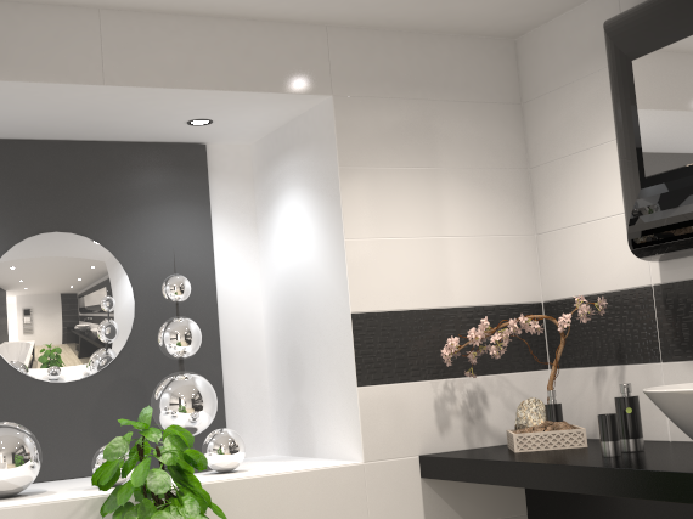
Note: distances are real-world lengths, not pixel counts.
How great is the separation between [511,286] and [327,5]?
4.45 ft

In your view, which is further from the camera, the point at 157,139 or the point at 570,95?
the point at 157,139

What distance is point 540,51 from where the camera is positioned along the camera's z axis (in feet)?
14.6

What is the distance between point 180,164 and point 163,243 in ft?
1.19

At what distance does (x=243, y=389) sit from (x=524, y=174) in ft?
5.01

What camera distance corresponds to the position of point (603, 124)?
412 centimetres

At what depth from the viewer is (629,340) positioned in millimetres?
4027

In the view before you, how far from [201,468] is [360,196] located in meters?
1.29

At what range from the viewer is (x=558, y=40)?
434 cm

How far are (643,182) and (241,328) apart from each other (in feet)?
6.40

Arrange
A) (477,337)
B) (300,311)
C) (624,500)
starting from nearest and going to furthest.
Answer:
(624,500)
(477,337)
(300,311)

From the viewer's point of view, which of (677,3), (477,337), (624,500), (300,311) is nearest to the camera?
(677,3)

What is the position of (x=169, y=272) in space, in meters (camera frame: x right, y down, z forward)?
(-0.76, 0.06, 4.62)

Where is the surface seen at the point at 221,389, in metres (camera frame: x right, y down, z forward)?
(-0.54, 0.56, 4.65)

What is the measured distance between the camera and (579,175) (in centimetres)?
425

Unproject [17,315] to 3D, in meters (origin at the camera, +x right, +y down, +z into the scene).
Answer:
(-1.31, 0.22, 4.27)

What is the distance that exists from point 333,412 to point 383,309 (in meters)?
0.46

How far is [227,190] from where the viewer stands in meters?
4.82

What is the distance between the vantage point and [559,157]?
4354 mm

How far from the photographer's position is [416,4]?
13.3 ft

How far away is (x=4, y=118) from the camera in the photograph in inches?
160

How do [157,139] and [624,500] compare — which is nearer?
[624,500]

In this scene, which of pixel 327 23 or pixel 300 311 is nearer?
pixel 327 23
